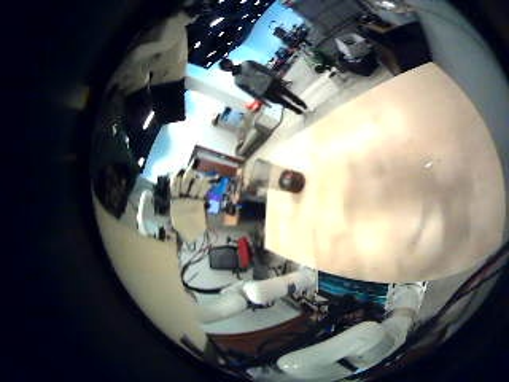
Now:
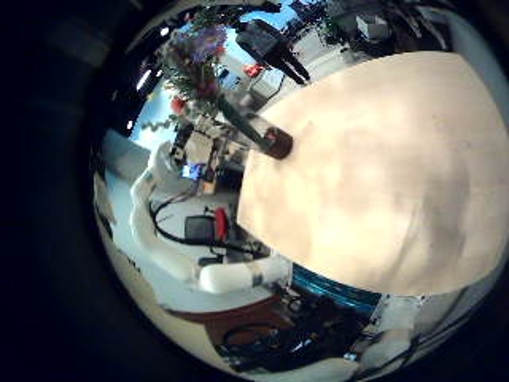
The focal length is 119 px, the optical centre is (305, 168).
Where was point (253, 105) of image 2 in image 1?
[260, 137]
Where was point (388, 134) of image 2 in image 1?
[372, 165]
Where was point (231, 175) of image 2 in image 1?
[251, 206]
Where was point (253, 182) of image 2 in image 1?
[275, 212]
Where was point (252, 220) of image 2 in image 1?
[278, 242]
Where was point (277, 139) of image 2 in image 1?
[292, 178]
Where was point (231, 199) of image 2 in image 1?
[252, 228]
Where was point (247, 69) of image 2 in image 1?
[248, 105]
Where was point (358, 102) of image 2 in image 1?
[348, 142]
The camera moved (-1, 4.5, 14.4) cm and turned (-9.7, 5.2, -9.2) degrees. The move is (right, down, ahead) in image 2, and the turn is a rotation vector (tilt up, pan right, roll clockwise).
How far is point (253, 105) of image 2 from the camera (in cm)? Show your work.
Same point in image 1: (260, 137)
Lens distortion: too large to triangulate
Depth by eye: about 273.8 cm
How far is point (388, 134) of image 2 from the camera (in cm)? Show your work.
Same point in image 1: (372, 165)
Lens distortion: too large to triangulate
Depth by eye: about 25.8 cm
